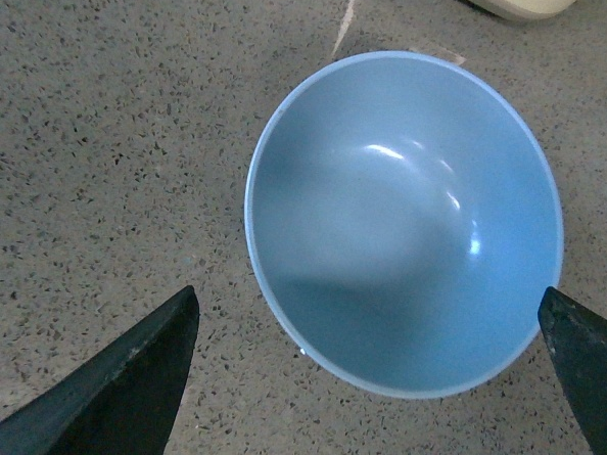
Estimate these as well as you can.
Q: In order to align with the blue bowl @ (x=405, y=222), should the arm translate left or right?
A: right
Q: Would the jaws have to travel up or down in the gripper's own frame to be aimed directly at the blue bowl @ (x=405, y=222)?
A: down
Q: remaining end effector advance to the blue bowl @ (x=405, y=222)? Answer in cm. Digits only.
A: 10.4
